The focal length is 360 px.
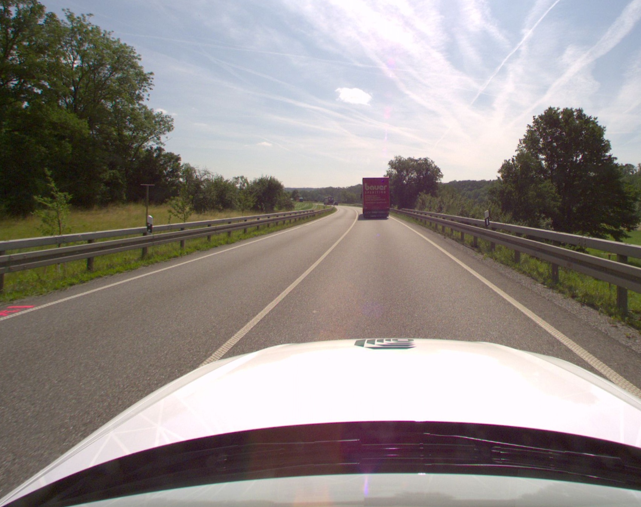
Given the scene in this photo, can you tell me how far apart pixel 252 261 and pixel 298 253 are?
1661 millimetres

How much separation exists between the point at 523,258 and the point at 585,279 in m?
2.12

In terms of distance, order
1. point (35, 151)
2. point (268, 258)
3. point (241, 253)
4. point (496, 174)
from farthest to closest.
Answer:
point (496, 174) > point (35, 151) > point (241, 253) > point (268, 258)

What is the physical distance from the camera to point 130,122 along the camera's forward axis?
4911 cm

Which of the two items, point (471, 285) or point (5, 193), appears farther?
point (5, 193)

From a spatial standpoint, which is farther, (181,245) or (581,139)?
(581,139)

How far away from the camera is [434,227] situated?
63.0 ft

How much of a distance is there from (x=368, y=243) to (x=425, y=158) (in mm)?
47272

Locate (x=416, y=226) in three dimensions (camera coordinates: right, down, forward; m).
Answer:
(5.70, -1.51, 20.62)

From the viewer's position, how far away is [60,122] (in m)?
35.8

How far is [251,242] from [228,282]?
7.79m

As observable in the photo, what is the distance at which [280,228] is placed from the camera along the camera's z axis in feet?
74.5

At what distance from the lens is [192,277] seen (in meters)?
8.35

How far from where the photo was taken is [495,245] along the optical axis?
35.1 feet

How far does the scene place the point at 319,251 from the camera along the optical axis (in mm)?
11464

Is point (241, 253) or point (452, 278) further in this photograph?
point (241, 253)

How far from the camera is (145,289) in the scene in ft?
24.0

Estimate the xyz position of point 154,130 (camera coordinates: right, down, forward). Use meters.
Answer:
(-22.35, -16.99, 52.56)

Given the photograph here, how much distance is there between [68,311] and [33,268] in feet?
10.7

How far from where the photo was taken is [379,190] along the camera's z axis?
33.2 m

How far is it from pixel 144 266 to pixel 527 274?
902 centimetres

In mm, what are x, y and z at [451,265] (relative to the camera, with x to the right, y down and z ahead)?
(3025, 285, 8039)

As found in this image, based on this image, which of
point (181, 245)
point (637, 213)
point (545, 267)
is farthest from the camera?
point (637, 213)
